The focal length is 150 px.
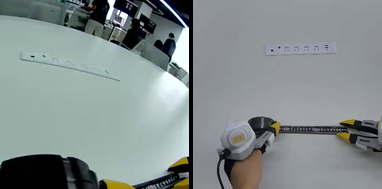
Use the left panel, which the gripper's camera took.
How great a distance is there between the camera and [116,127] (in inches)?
10.76

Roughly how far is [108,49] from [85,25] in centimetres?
252.4

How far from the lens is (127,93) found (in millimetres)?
426

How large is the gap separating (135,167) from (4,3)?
3.323ft

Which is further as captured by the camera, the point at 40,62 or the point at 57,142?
the point at 40,62

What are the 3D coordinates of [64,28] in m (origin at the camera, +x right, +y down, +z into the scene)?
(-0.154, -0.394, 0.832)

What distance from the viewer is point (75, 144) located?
7.76 inches

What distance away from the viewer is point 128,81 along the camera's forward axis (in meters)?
0.514

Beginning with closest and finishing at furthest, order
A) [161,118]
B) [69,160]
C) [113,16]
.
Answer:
[69,160] < [161,118] < [113,16]

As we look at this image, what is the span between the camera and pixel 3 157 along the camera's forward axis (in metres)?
0.132

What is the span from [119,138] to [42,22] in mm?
795

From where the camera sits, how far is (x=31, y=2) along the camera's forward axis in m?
0.767

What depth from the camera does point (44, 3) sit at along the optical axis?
0.807 m

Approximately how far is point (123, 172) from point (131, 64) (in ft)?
2.167

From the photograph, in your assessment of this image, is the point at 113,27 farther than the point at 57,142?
Yes

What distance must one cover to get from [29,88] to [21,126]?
88mm

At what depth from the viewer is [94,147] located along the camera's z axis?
0.686ft

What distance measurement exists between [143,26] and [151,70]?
3175 millimetres

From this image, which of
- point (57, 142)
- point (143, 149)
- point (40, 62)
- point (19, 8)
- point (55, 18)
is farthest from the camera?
point (55, 18)

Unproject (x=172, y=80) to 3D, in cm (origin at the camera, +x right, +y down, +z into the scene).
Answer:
(65.7, -12.8, 114.8)

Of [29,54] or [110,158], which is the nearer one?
[110,158]

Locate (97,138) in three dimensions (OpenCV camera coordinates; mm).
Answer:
(7, 66, 227)

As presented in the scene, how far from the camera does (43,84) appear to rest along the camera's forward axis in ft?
0.895
